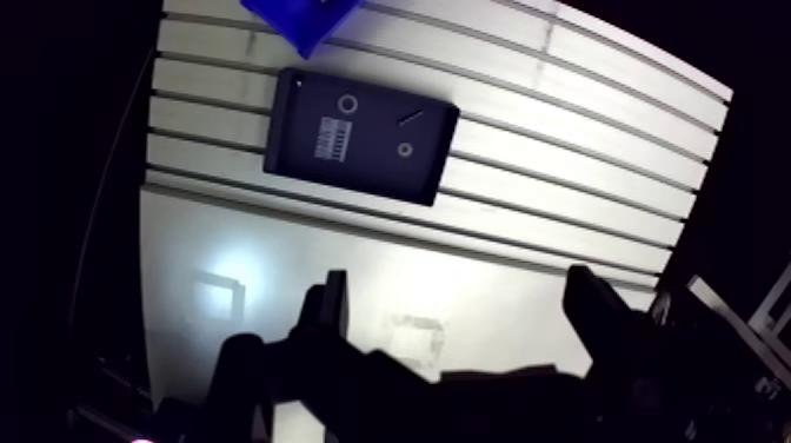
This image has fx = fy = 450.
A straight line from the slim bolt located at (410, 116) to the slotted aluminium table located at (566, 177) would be 22.7cm long.
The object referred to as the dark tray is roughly 21.0cm long.
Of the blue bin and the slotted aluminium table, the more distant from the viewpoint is the slotted aluminium table.
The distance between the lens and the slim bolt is 52.2cm.
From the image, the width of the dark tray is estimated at 13.2cm.
